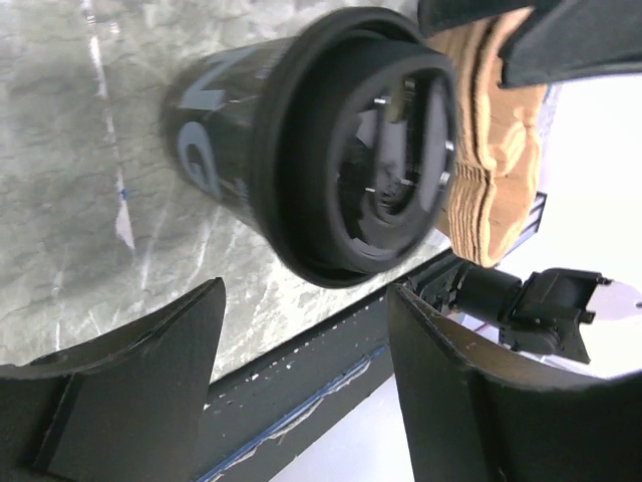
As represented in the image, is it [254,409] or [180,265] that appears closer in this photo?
[180,265]

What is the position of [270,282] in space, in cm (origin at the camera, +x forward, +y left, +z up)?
(25.3, 3.2, -2.5)

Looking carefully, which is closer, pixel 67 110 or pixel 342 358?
pixel 67 110

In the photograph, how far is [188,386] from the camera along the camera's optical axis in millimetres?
110

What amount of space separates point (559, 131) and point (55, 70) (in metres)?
0.670

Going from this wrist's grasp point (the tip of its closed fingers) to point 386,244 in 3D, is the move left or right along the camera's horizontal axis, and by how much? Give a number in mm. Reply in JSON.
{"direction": "right", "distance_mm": 28}

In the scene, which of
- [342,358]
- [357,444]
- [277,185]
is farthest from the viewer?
[357,444]

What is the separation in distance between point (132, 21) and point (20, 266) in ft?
0.345

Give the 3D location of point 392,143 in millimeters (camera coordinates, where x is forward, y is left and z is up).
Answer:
(121, -23, 31)

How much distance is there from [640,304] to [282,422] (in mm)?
317

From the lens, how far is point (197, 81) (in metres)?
0.150

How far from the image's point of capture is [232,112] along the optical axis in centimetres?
12.4

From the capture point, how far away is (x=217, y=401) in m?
0.253

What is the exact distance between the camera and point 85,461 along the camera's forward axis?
67 mm

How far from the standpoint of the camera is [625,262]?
59.4 centimetres

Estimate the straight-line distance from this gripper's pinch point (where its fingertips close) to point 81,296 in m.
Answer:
0.102

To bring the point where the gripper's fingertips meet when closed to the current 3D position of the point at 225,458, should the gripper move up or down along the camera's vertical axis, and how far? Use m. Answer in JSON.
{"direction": "down", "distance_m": 0.134}

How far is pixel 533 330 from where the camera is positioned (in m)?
0.378

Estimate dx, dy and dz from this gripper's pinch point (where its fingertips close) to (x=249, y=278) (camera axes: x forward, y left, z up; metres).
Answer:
(0.090, 0.037, -0.004)

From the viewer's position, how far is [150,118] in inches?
6.63

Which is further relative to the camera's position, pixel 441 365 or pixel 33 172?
pixel 33 172

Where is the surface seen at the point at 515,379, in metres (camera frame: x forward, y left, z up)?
(0.062, -0.031, -0.022)

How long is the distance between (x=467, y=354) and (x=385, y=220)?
0.185 ft

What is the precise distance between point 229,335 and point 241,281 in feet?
0.120

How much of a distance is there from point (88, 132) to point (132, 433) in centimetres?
12.3

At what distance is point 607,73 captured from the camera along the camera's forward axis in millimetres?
108

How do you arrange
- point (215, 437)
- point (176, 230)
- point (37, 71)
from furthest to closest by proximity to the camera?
1. point (215, 437)
2. point (176, 230)
3. point (37, 71)
